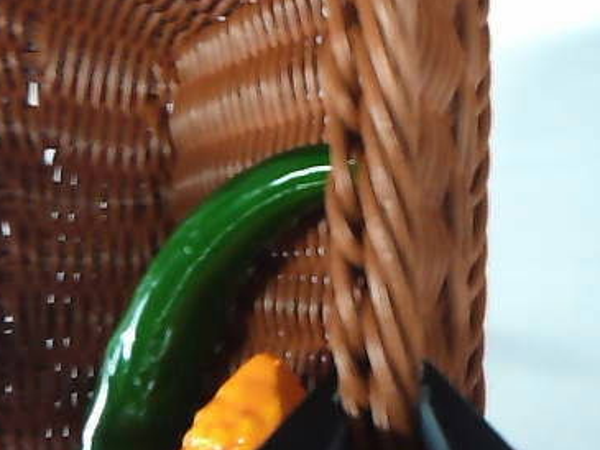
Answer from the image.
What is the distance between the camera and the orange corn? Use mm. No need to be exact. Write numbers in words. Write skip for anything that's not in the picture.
one hundred eighty-five millimetres

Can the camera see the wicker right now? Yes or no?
yes

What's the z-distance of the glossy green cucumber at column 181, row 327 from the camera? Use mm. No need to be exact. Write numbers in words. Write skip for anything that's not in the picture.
two hundred thirteen millimetres

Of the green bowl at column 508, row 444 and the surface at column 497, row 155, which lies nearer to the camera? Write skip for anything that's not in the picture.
skip

